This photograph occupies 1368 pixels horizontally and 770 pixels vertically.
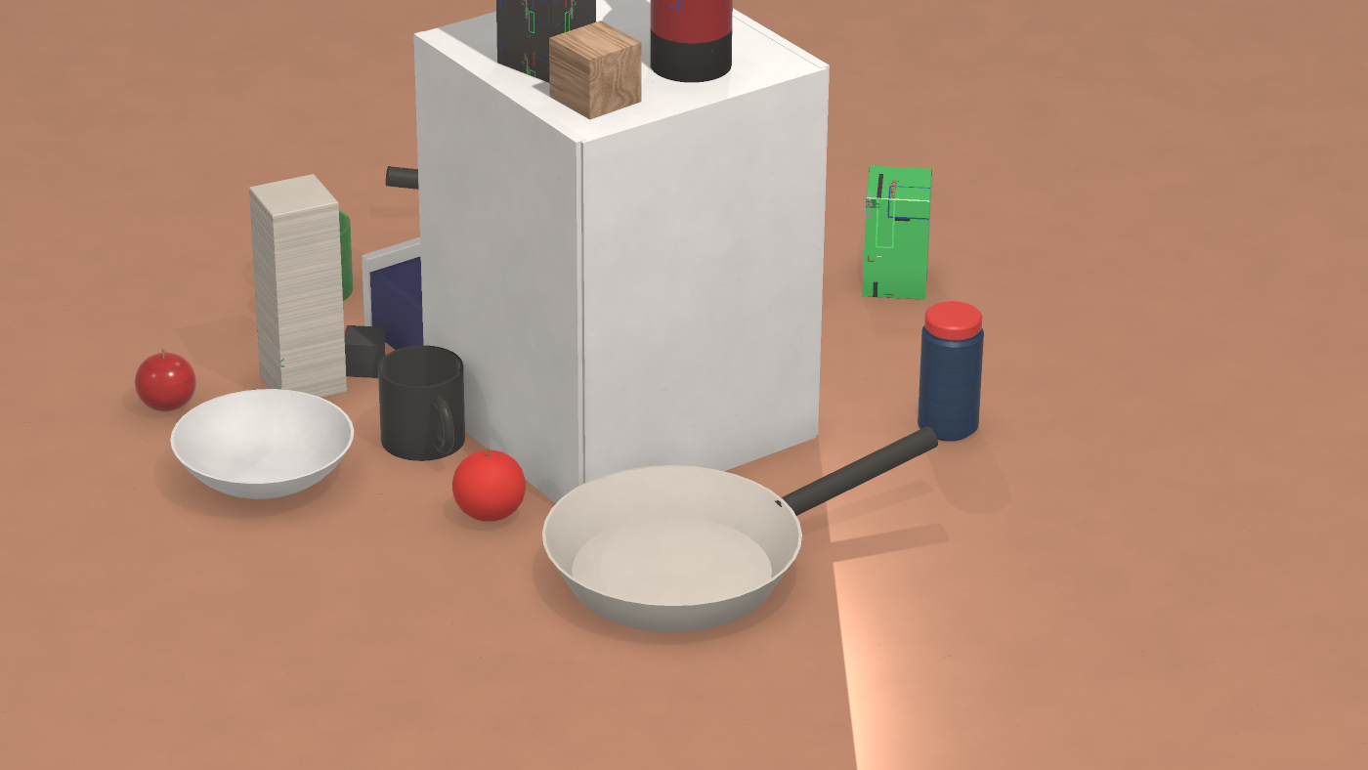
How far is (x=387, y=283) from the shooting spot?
12.328 ft

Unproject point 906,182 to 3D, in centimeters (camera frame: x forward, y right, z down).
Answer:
(387.9, 23.2, -21.2)

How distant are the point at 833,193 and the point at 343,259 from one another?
0.580m

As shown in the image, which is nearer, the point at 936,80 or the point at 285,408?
the point at 285,408

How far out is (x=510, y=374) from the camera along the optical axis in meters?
3.552

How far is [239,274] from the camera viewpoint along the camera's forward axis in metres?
3.940

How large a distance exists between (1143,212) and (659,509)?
82.4 cm

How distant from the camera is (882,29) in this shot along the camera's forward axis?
448.0 centimetres

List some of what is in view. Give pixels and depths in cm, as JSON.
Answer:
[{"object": "mug", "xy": [421, 403], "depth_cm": 358.3}]

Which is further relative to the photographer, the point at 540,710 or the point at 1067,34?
the point at 1067,34

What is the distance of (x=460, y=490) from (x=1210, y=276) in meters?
0.922

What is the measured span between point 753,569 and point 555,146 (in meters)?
0.438

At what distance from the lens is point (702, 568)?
3.450 metres

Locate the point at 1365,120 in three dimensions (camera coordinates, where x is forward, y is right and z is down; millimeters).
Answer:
(4278, 785, -305)

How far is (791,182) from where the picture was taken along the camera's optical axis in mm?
3493

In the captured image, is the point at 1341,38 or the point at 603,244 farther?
the point at 1341,38

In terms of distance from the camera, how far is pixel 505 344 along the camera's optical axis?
354.2 centimetres

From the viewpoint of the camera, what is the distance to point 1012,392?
374.0 centimetres
